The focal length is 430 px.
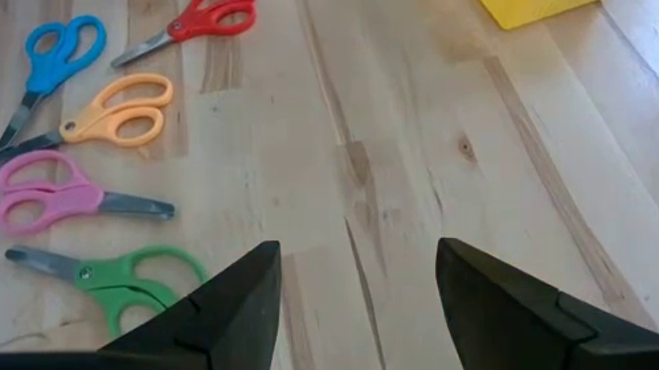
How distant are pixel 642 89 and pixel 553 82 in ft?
0.19

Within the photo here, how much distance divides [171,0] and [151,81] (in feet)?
0.29

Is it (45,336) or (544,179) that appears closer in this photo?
(45,336)

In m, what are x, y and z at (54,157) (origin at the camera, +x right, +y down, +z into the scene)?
(-0.179, -0.018, 0.278)

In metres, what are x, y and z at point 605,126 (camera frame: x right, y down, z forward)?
(0.175, -0.037, 0.273)

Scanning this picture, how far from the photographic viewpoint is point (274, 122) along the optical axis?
11.28 inches

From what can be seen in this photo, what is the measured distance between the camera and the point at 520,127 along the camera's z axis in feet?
0.91

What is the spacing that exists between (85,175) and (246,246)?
0.12 meters

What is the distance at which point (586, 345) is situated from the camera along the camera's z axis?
0.197ft

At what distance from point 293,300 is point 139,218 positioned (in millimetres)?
107

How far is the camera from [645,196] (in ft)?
0.82

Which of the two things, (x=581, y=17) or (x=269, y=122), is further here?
(x=581, y=17)

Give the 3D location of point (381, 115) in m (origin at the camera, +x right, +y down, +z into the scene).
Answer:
(0.034, -0.046, 0.285)

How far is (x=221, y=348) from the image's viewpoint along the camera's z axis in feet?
0.21

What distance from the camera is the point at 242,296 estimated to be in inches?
2.96

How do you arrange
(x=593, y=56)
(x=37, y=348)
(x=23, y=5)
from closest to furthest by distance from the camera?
(x=37, y=348) → (x=593, y=56) → (x=23, y=5)

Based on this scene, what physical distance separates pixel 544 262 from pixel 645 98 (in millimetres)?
142

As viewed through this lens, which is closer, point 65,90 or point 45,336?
point 45,336

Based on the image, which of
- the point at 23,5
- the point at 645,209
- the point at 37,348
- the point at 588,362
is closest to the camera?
the point at 588,362

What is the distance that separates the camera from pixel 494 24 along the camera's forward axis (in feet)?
1.05

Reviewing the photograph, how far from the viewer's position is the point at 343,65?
0.31 metres

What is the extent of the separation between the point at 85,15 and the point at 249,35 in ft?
0.44

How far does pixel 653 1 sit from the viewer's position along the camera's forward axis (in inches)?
12.68
